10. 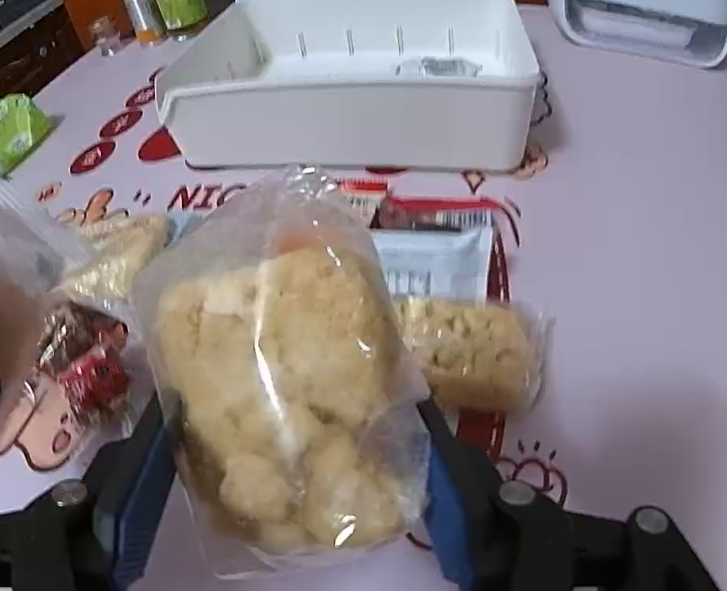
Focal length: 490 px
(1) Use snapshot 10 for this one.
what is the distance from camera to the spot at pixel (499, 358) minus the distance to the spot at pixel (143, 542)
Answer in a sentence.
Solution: Seen from the camera, the spot at pixel (499, 358) lies further off than the spot at pixel (143, 542) by about 16.0 centimetres.
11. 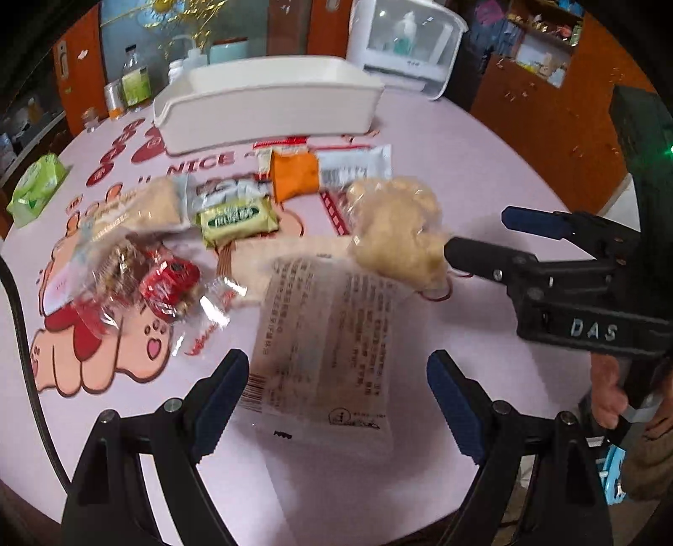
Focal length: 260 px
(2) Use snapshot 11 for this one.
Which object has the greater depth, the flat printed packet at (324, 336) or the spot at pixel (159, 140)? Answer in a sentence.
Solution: Depth comparison of the flat printed packet at (324, 336) and the spot at pixel (159, 140): the farther is the spot at pixel (159, 140).
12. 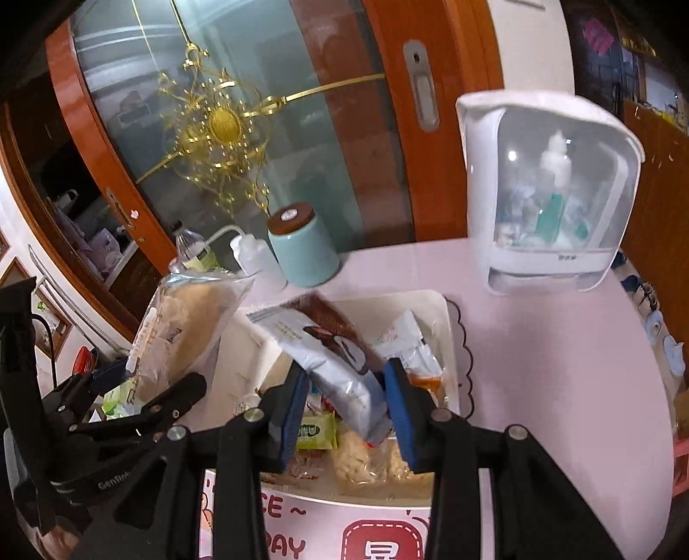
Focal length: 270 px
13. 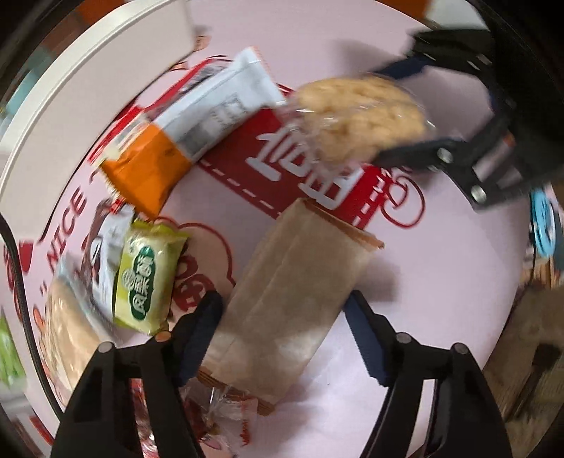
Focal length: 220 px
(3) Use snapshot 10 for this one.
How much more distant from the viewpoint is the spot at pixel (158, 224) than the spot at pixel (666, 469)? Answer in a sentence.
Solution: The spot at pixel (158, 224) is farther from the camera than the spot at pixel (666, 469) by 12.5 centimetres.
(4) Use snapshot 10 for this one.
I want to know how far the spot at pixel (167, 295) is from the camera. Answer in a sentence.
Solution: In camera coordinates, the spot at pixel (167, 295) has a depth of 10.9 centimetres.
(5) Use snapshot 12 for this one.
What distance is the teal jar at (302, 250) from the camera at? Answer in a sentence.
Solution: The teal jar at (302, 250) sits 44.0 centimetres from the camera.
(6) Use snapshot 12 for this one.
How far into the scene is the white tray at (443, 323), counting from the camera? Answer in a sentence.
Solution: The depth of the white tray at (443, 323) is 29.8 centimetres.
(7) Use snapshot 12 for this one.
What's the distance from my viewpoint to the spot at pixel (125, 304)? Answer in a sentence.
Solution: Measured from the camera, the spot at pixel (125, 304) is 104.5 centimetres away.
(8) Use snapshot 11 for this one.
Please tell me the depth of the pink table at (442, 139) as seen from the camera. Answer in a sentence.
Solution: The photo places the pink table at (442, 139) at a depth of 38.8 centimetres.
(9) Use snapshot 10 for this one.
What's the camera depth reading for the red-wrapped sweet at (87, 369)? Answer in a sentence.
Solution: Relative to the camera, the red-wrapped sweet at (87, 369) sits at a depth of 24.5 centimetres.
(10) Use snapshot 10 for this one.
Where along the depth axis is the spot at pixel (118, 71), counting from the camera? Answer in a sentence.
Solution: Measured from the camera, the spot at pixel (118, 71) is 62.6 centimetres away.
